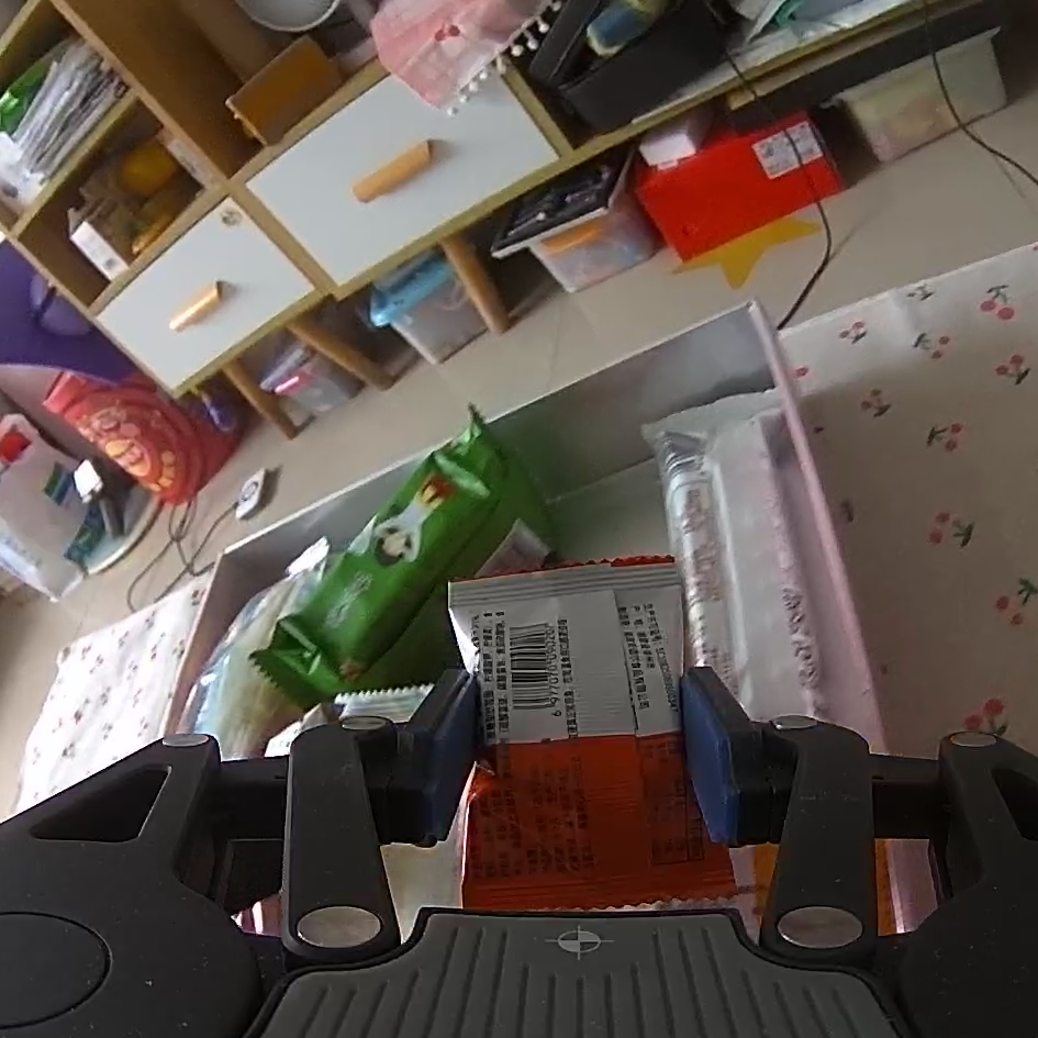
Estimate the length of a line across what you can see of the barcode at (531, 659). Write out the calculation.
Actual size ~ 1.4 cm
Opposite edges: (531, 625), (531, 707)
Size in the image = 707 - 625 = 82 px
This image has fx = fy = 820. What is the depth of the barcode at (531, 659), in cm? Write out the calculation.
Distance from the camera = focal length * actual size / size in the image = 820 * 1.4 / 82 = 14.0 cm
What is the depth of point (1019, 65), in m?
0.843
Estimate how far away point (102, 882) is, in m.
0.055
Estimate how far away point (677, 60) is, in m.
0.786
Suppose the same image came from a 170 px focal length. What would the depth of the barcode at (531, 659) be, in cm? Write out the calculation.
Distance from the camera = focal length * actual size / size in the image = 170 * 1.4 / 82 = 2.9 cm
